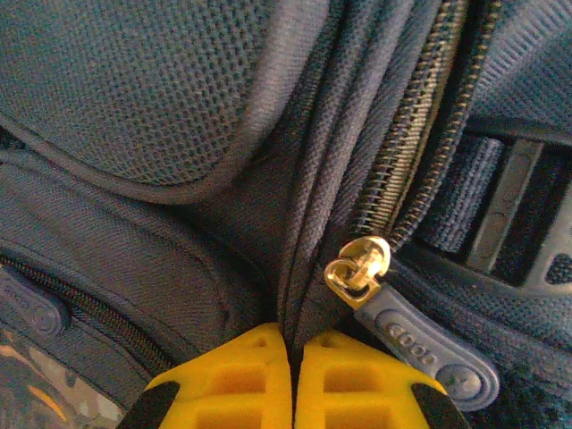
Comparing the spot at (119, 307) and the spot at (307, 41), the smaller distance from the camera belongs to the spot at (307, 41).
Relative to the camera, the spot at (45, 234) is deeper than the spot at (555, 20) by 1.7 in.
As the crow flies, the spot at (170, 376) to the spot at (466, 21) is 3.3 in.
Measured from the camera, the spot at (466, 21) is 2.5 in away.
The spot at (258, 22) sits 2.4 in from the camera.
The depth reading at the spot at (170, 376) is 2.6 in.
